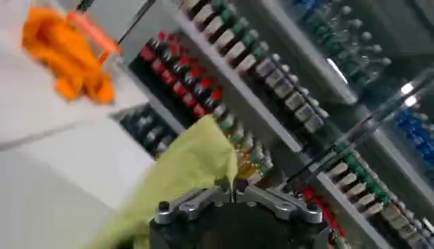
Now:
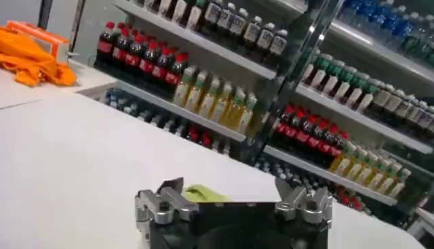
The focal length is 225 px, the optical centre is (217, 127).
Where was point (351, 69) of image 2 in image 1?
[373, 172]
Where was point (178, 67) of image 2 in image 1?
[210, 103]
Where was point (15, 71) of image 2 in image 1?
[57, 75]
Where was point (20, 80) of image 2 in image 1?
[59, 88]
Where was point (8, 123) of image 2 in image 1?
[30, 164]
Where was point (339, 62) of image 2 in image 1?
[364, 161]
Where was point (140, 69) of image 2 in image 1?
[173, 90]
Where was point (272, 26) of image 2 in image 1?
[317, 103]
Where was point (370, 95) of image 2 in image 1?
[381, 205]
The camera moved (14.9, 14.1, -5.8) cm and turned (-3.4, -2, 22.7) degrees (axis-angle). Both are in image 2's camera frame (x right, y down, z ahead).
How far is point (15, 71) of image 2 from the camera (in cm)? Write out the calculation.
In image 1: (57, 75)
Lens distortion: small
Without the rotation = (57, 75) rotated by (3.4, 2, -22.7) degrees = (57, 126)
Parallax in y = 126 − 71 = 55 px
Pixels from centre = 126 − 127 = -1 px
Depth = (focal length × move down − pixels from centre × move ahead) ÷ parallax = (225 × 14.1 − (-1) × (-5.8)) ÷ 55 = (3172.5 − 5.8) ÷ 55 = 3166.7 ÷ 55 = 57.6 cm
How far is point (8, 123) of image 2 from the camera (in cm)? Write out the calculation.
In image 1: (30, 164)
Lens distortion: small
Without the rotation = (30, 164) rotated by (3.4, 2, -22.7) degrees = (70, 215)
Parallax in y = 215 − 123 = 92 px
Pixels from centre = 215 − 127 = 88 px
Depth = (focal length × move down − pixels from centre × move ahead) ÷ parallax = (225 × 14.1 − 88 × (-5.8)) ÷ 92 = (3172.5 − (-510.4)) ÷ 92 = 3682.9 ÷ 92 = 40.0 cm
